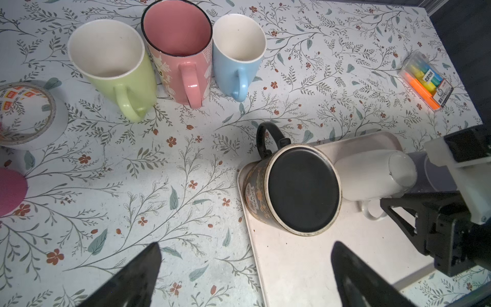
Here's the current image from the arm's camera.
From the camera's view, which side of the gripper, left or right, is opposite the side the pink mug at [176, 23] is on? right
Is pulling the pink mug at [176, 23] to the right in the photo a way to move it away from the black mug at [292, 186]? no
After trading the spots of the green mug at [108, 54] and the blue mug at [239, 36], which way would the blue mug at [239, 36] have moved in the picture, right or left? left
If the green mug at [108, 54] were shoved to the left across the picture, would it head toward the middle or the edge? the edge
